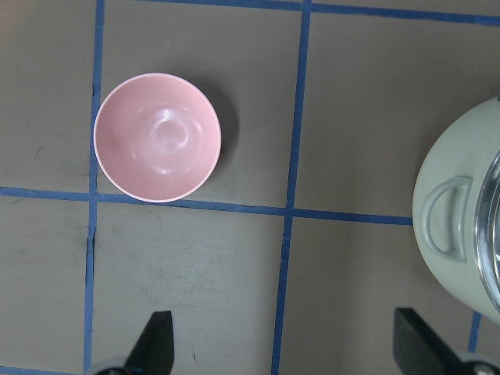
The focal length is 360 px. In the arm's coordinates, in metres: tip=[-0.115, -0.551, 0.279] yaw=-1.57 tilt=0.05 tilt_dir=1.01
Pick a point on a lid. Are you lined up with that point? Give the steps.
Lid: at (487, 222)
Spot straight below the gripper: (271, 217)
Gap right in the picture ~ 0.171 m
Gap up in the picture ~ 0.018 m
Picture right, in the arm's axes = (cos(yaw), sin(yaw)) = (cos(-1.57), sin(-1.57)) = (0.001, -1.000)
Picture up, in the arm's axes = (-sin(yaw), cos(yaw)) = (1.000, 0.001)
Move = gap right * picture right + gap up * picture up = 0.171 * (0.001, -1.000) + 0.018 * (1.000, 0.001) = (0.018, -0.171) m
New position = tip + move = (-0.115, -0.551) + (0.018, -0.171) = (-0.097, -0.722) m
Length of the move = sqrt(0.018**2 + (-0.171)**2) = 0.172 m
Lined up (within 0.02 m)? 0.172 >= 0.02, so no
